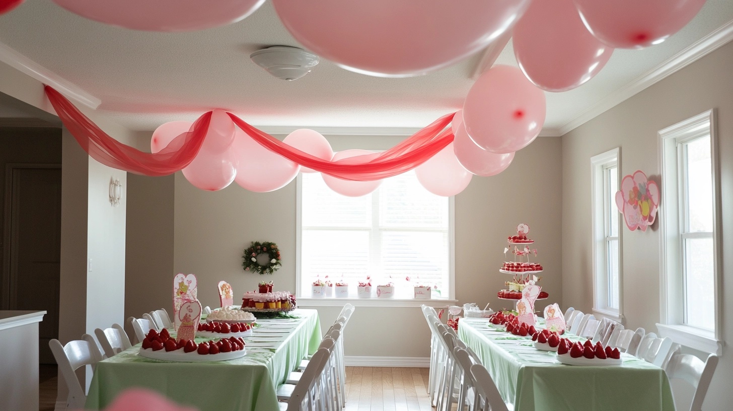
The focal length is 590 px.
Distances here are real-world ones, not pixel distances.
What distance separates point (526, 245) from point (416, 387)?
6.83 ft

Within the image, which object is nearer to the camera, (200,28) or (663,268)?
(200,28)

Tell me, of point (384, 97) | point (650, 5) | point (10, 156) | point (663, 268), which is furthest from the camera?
point (10, 156)

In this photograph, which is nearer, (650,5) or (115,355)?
(650,5)

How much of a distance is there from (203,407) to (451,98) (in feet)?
11.0

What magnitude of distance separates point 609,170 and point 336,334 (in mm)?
3331

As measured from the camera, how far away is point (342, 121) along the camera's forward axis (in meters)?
6.45

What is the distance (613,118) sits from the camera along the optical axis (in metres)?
5.31

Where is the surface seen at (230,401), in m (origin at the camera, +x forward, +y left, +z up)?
(3.08, 0.71, -1.02)

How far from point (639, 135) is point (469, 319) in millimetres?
2104

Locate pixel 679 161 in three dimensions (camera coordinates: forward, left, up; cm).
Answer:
(431, -228, 32)

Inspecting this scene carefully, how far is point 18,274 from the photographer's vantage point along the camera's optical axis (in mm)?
6695

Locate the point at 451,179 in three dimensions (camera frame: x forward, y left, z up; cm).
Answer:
(479, -69, 21)

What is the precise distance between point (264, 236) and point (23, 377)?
3.28m

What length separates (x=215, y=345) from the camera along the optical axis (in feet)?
10.6

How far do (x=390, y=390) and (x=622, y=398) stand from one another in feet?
9.52

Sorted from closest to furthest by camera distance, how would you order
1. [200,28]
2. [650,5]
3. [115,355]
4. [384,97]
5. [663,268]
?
[200,28] → [650,5] → [115,355] → [663,268] → [384,97]

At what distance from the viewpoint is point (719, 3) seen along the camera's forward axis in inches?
125

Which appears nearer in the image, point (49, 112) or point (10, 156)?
point (49, 112)

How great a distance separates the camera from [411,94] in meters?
5.09

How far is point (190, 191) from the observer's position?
6988 millimetres

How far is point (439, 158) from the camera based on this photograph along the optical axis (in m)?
4.77

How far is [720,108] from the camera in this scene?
12.0ft
